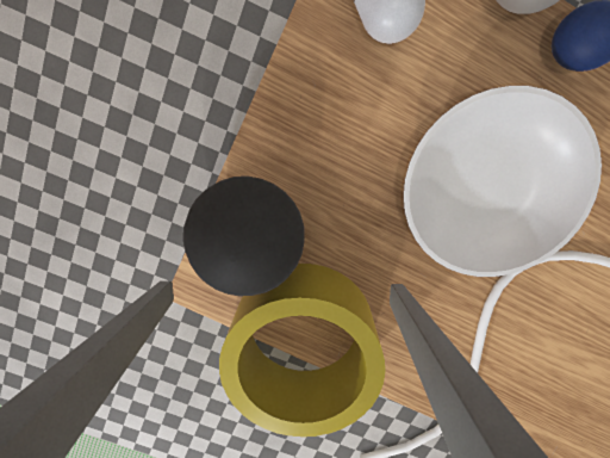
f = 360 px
Operator: How far does the ball near (x=243, y=236) lie from the point of view of this shot? Round it.
Robot: about 17 cm
Operator: Please tell me the depth of the bowl near (x=502, y=181) as seen from the camera. Round it.
Robot: about 22 cm
Operator: Camera distance of the spot at (x=124, y=90)? Round it.
Robot: about 21 cm
Operator: Taking depth into account, what's the distance between the bowl near (x=502, y=181) and the spot at (x=169, y=427)? Round it.
Robot: about 31 cm
Operator: Work out how far the spot at (x=249, y=68) is from the camera's viewpoint. Round it.
Robot: about 21 cm
Operator: How far away does the spot at (x=526, y=288) sit from the point where this was shot? Round it.
Robot: about 24 cm
Operator: In this picture, how far from the camera is the spot at (x=346, y=433)? Round it.
Robot: about 28 cm
Operator: Say which is nearer to the lens: the spot at (x=244, y=280) or the spot at (x=169, y=427).
Robot: the spot at (x=244, y=280)
